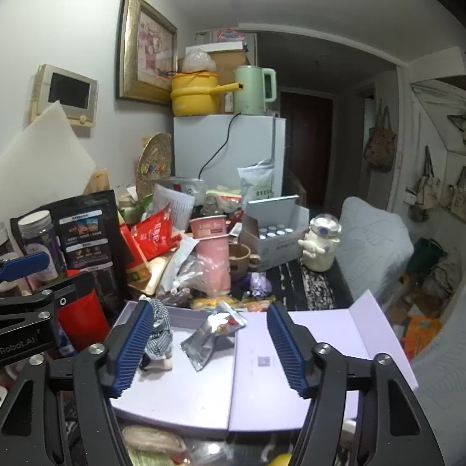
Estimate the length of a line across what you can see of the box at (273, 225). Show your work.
Real size ≈ 19.2 cm
Edge pixels: (270, 199), (279, 264)
Size in pixels = sqrt((279 - 270)^2 + (264 - 199)^2) = 66 px
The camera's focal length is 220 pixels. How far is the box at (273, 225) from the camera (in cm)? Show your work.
Depth = focal length * real size / size in pixels = 220 * 19.2 / 66 = 64.0 cm
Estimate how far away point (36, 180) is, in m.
0.37
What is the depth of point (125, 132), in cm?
70.5
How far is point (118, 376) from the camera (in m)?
0.06
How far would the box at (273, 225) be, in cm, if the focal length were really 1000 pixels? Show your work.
Depth = focal length * real size / size in pixels = 1000 * 19.2 / 66 = 290.9 cm
